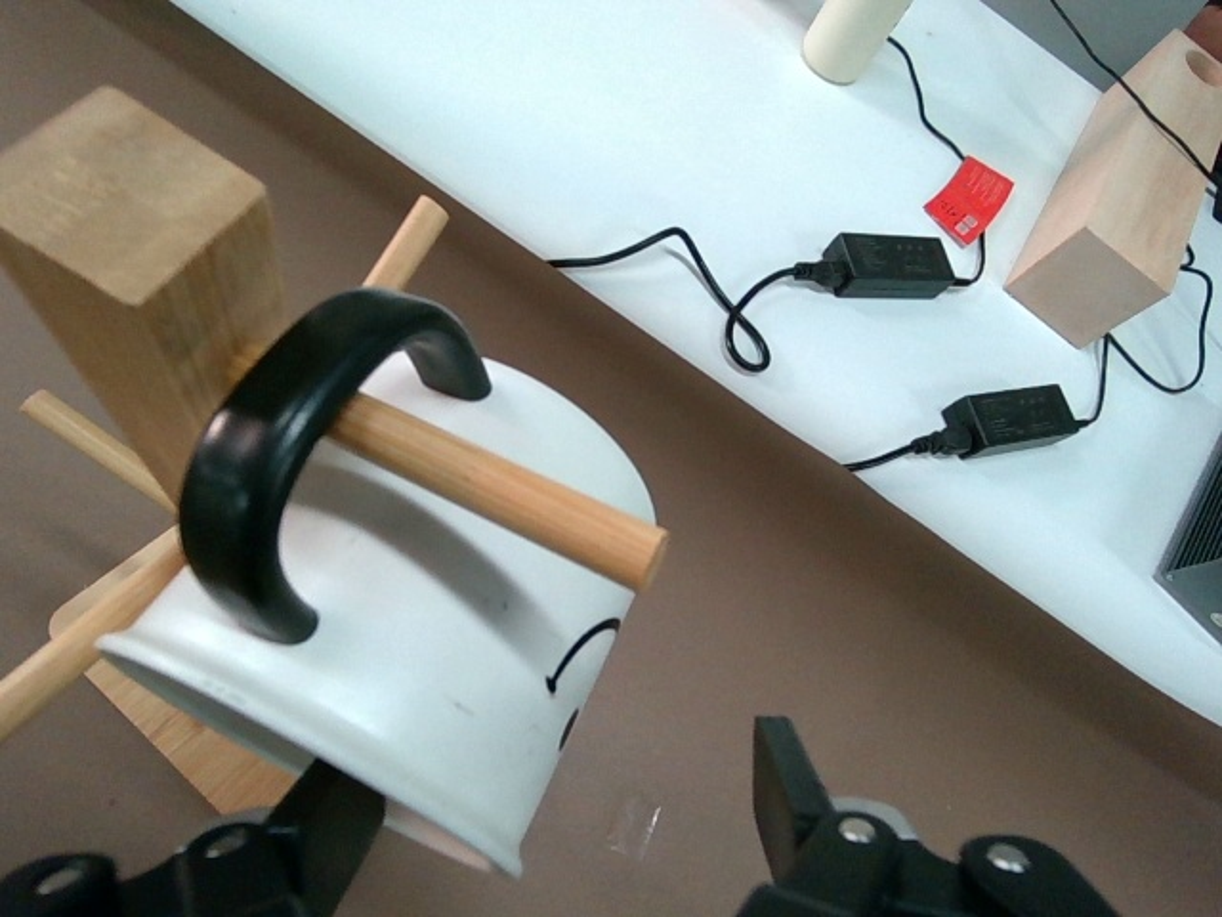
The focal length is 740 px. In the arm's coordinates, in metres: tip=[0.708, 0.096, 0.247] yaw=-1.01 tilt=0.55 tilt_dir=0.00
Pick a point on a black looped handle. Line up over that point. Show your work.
Black looped handle: pixel (285, 447)
Spot straight below the gripper: (570, 746)
Offset right in the image: about -0.058 m
Offset up in the image: about 0.038 m
Image right, in the arm's axes = (cos(yaw), sin(yaw)) = (cos(-1.01), sin(-1.01)) = (0.532, -0.847)
Image up, in the arm's axes = (-sin(yaw), cos(yaw)) = (0.847, 0.532)
Move = offset right * image right + offset up * image up = -0.058 * (0.532, -0.847) + 0.038 * (0.847, 0.532) = (0.001, 0.069) m
Target = tip + move = (0.708, 0.096) + (0.001, 0.069) = (0.709, 0.165) m
Length of the move = sqrt(0.001^2 + 0.069^2) = 0.069 m
Lined up before moving (within 0.02 m)? 0.069 >= 0.02, so no
